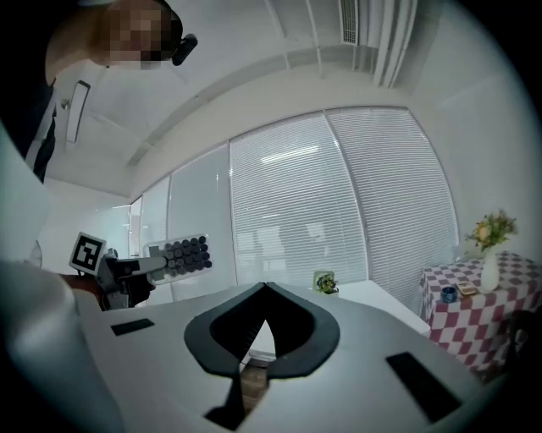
(1) How far is the point at (258,254) from where the picture was taken, in inches?
Solution: 39.5
(2) please estimate depth for the point at (155,230)
Use inches.
Solution: 59.9
(3) Depth reading at the point at (251,209), in inches?
Solution: 42.5
